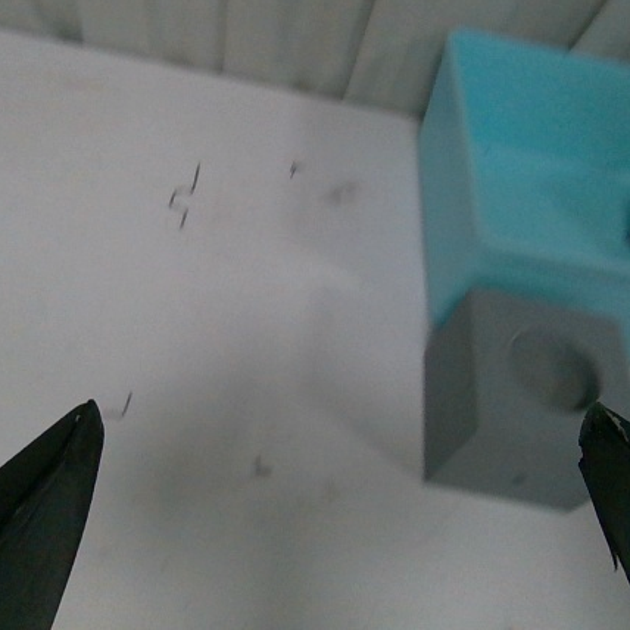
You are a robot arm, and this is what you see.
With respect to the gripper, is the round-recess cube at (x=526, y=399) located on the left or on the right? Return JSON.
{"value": "right"}
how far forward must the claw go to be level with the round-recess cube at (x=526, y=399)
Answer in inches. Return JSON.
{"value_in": 5.9}
